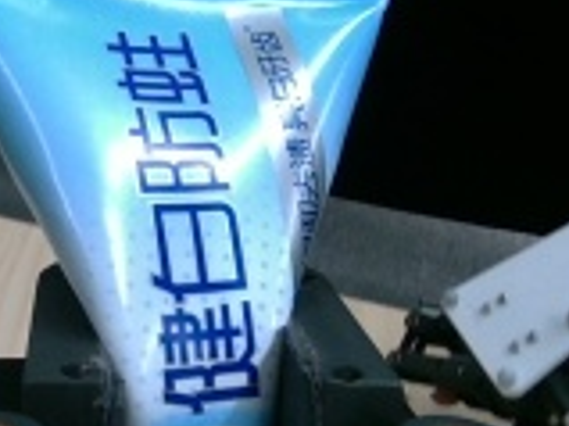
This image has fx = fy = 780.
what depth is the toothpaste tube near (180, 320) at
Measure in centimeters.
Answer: 8.4
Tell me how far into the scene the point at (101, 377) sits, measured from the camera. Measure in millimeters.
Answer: 74
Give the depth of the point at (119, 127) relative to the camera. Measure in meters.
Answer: 0.088
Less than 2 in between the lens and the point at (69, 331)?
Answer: No
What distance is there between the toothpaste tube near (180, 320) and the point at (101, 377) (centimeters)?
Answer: 1.2
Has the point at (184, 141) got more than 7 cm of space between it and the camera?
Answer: Yes
